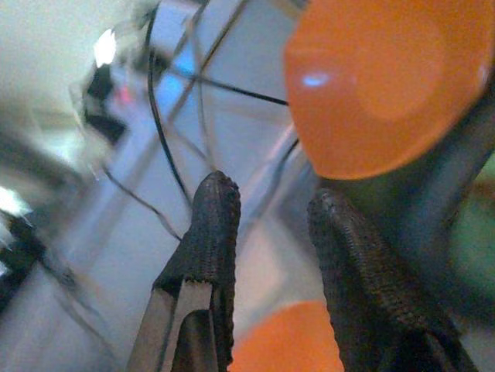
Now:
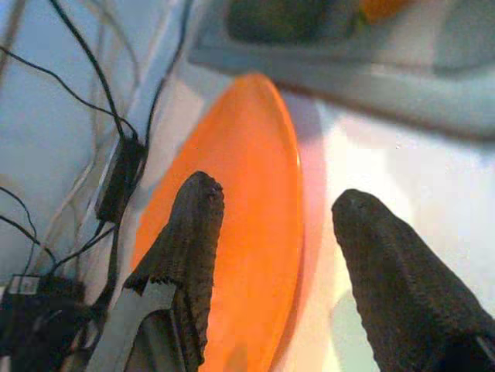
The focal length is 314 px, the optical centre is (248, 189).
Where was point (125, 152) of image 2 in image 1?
hidden
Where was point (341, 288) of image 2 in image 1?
out of view
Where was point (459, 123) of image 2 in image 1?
out of view
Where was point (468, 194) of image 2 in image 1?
out of view
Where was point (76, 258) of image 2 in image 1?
out of view
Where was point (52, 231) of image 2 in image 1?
[99, 344]
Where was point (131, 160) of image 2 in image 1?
hidden
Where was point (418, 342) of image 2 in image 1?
on the gripper
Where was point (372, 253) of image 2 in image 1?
on the gripper
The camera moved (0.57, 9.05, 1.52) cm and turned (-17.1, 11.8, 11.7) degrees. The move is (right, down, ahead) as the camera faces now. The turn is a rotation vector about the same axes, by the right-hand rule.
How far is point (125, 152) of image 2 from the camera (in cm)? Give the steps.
In image 1: hidden, so can't triangulate
Depth by eye ≈ 47.1 cm
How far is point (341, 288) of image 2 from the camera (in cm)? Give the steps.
In image 1: out of view, so can't triangulate
Depth by eye ≈ 13.5 cm
